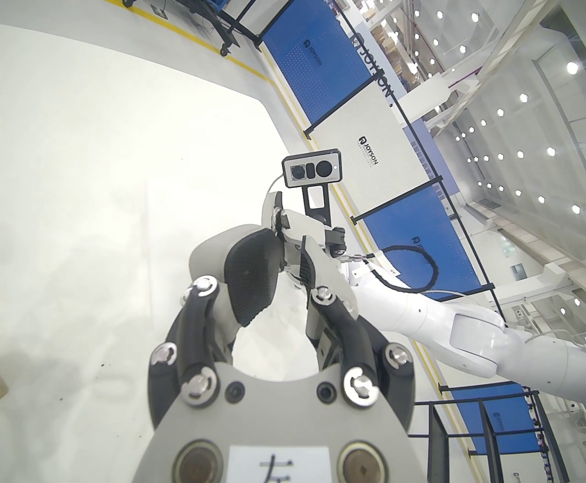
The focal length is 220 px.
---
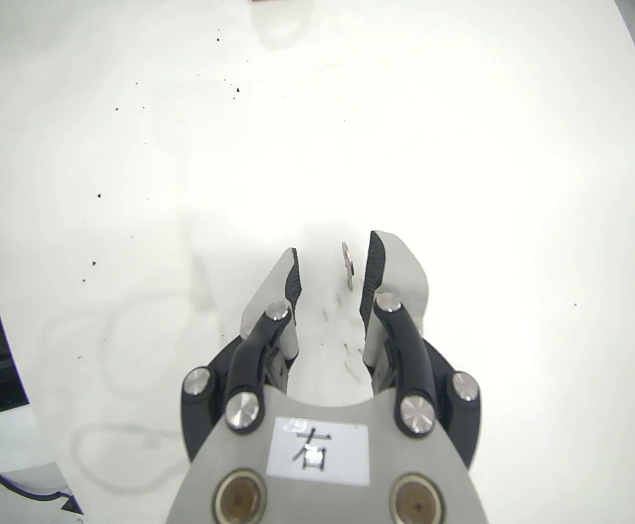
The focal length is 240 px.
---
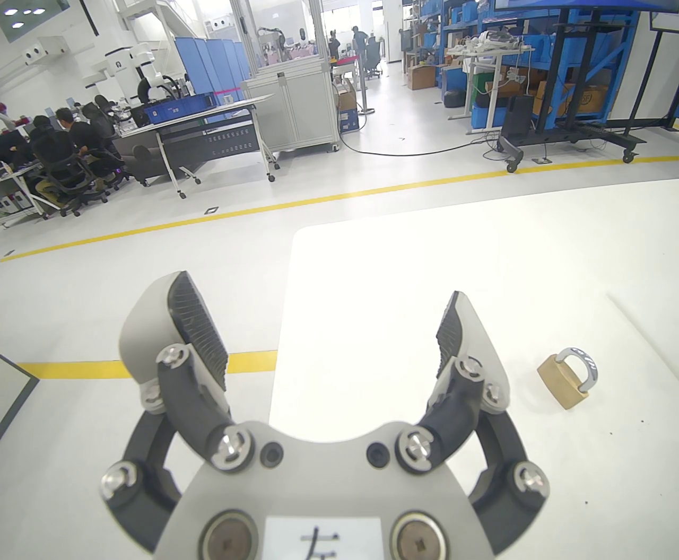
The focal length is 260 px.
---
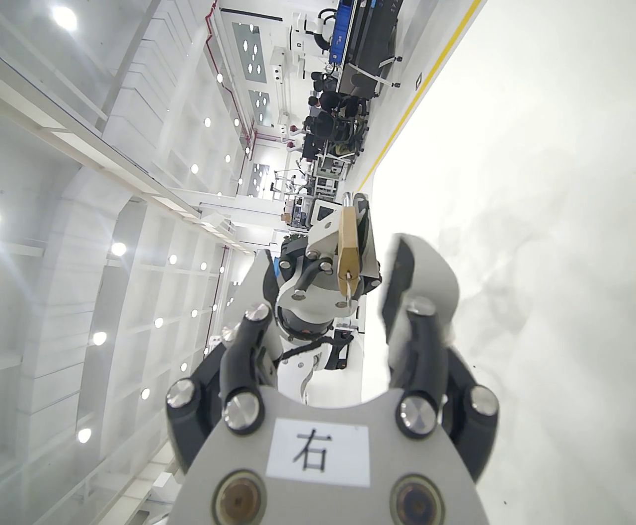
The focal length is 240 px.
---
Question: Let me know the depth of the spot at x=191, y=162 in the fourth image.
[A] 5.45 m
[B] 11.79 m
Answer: A

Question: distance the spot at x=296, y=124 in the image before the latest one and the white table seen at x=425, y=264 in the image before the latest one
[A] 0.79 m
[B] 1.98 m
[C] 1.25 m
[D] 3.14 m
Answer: D

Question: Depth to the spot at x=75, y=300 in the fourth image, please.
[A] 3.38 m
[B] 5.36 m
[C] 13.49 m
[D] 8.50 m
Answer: A

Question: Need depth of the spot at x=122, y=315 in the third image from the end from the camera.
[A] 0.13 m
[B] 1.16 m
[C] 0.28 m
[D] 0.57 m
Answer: A

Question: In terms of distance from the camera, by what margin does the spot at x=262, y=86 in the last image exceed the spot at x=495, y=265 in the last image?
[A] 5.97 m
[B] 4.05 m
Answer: A

